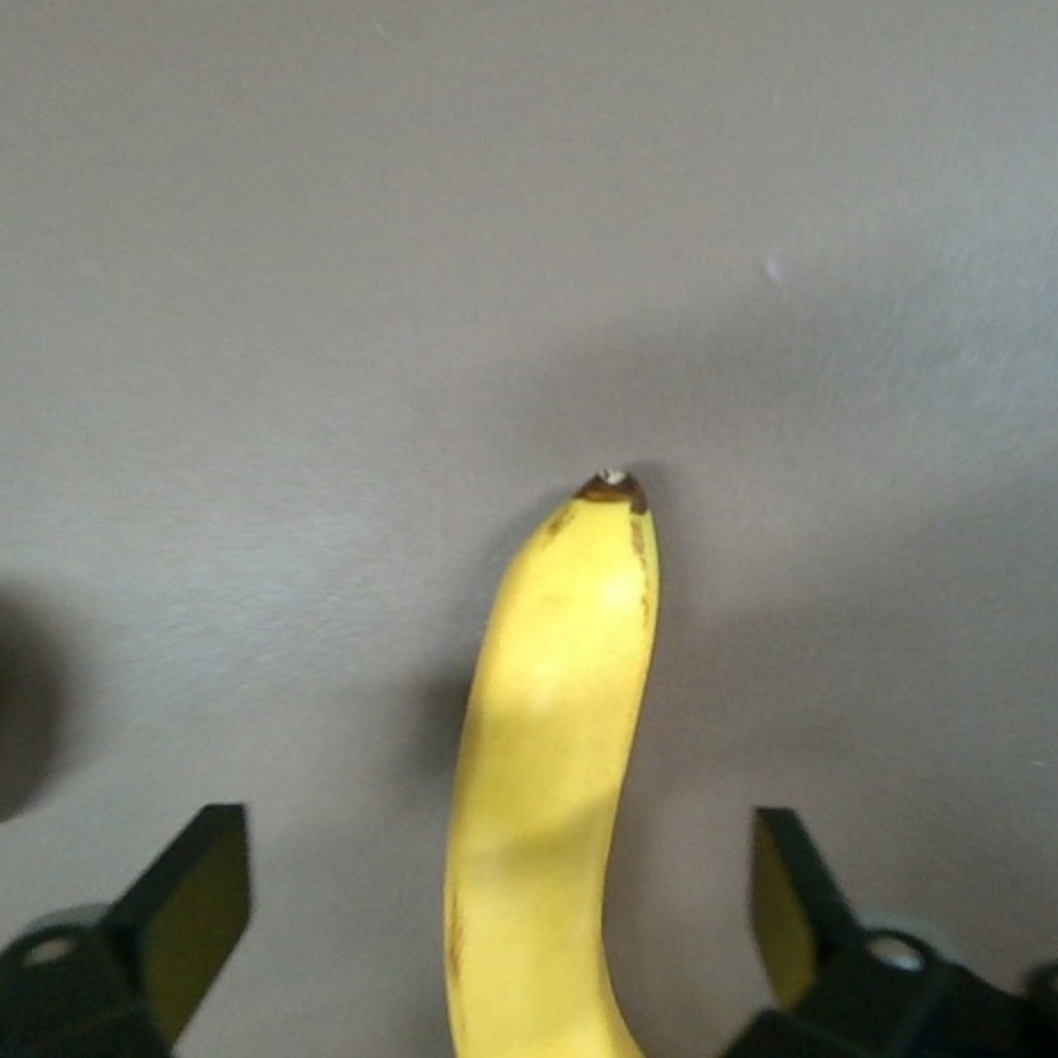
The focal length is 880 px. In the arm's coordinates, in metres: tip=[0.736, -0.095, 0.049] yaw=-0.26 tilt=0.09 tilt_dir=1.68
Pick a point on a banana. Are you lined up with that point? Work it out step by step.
Banana: pixel (552, 744)
Spot straight below the gripper: (504, 836)
Gap right in the picture ≈ 0.010 m
Gap up in the picture ≈ 0.018 m
Picture right, in the arm's axes = (cos(yaw), sin(yaw)) = (cos(-0.26), sin(-0.26)) = (0.966, -0.257)
Picture up, in the arm's axes = (-sin(yaw), cos(yaw)) = (0.257, 0.966)
Move = gap right × picture right + gap up × picture up = 0.010 × (0.966, -0.257) + 0.018 × (0.257, 0.966) = (0.014, 0.015) m
New position = tip + move = (0.736, -0.095) + (0.014, 0.015) = (0.750, -0.080) m
Length of the move = √(0.014² + 0.015²) = 0.021 m
Lined up (within 0.02 m)? 0.021 ≥ 0.02, so no
